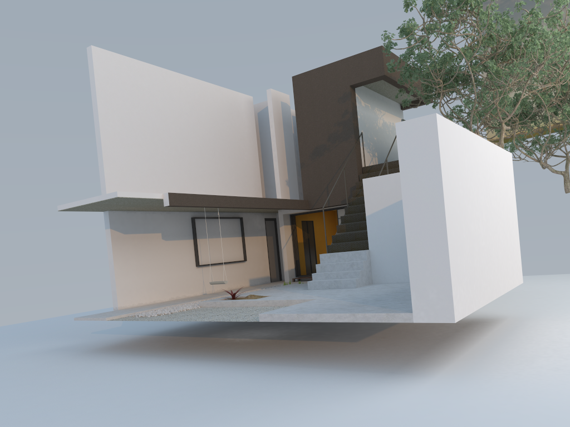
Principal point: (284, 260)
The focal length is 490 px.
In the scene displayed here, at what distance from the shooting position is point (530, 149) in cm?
1650

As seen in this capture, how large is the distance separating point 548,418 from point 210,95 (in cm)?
1199

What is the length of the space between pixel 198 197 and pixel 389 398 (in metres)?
6.55

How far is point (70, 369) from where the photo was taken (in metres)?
8.22

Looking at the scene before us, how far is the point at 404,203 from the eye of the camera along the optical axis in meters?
5.76

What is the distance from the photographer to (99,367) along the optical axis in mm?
8173

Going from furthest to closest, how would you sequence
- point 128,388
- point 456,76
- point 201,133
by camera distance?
point 201,133 → point 456,76 → point 128,388

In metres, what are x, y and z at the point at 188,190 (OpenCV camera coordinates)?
(-2.49, -1.80, 12.75)

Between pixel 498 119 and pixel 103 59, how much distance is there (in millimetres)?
8996

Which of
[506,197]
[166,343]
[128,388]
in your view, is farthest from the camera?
[166,343]

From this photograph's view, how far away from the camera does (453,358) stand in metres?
6.50

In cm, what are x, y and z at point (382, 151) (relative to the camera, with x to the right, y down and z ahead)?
(281, -314, 1421)

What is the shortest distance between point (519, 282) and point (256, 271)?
790cm

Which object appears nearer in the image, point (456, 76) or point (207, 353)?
point (207, 353)

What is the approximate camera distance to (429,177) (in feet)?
18.3

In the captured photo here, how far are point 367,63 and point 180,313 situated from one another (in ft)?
25.9

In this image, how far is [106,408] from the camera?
5707mm

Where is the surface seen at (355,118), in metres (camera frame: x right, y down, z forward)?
(1.85, -3.74, 12.95)

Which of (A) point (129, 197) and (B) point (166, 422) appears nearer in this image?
(B) point (166, 422)

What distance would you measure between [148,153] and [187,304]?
3.91m

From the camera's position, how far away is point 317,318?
6573 mm

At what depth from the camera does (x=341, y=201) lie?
1317 cm

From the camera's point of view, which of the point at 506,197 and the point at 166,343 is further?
the point at 166,343
